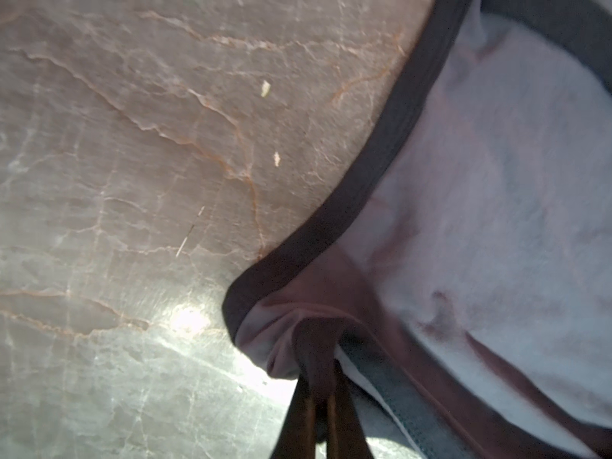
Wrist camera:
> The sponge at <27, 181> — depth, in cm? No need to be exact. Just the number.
No sponge in this image.
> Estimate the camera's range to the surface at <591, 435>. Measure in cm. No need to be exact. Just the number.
13
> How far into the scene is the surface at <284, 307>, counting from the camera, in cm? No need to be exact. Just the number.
12
